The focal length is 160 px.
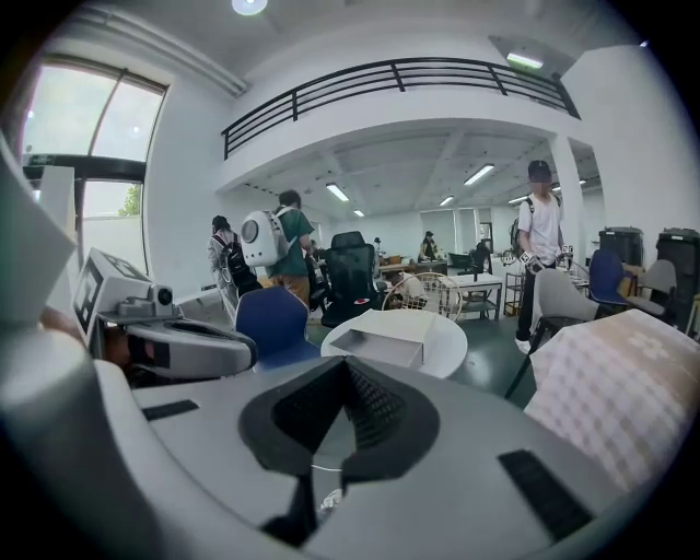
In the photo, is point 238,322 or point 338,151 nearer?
point 238,322

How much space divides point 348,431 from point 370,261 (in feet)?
4.575

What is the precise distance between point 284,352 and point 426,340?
33.60 inches

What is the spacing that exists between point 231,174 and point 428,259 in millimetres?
4506

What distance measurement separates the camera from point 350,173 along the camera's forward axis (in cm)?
290.7

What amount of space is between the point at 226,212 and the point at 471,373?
4.028 meters

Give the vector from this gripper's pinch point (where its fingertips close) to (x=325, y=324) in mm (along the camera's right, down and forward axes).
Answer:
(-185, 325, 1186)

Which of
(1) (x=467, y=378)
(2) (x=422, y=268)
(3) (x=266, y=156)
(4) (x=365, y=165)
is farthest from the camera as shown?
(2) (x=422, y=268)

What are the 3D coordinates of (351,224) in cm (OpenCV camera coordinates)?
(8.6, -185.2, 563.8)

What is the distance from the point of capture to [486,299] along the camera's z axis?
1.843 metres

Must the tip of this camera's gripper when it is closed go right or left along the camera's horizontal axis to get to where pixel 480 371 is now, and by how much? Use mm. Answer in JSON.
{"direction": "right", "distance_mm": 1050}

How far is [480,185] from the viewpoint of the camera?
12.068 ft

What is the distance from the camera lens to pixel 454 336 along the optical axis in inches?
18.48

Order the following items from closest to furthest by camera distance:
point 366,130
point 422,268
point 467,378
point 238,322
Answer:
1. point 238,322
2. point 467,378
3. point 366,130
4. point 422,268

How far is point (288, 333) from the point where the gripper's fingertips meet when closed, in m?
0.996

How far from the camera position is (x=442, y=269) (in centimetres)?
375.6

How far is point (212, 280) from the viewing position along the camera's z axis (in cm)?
220.6

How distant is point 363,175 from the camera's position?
10.777 feet

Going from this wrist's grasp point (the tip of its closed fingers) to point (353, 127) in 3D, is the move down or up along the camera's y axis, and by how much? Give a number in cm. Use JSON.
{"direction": "up", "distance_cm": 177.0}

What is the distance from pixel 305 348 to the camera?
97.4 centimetres

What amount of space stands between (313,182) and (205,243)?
2.521 metres

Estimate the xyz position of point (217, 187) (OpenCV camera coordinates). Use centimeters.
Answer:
(-227.3, -154.9, 218.4)

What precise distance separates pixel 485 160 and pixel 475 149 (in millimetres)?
613

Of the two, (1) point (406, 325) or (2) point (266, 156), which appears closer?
(1) point (406, 325)

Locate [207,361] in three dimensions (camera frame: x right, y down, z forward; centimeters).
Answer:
(-10.0, 5.9, 8.8)

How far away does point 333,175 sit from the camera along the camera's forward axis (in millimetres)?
3150

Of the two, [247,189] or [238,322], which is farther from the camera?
[247,189]
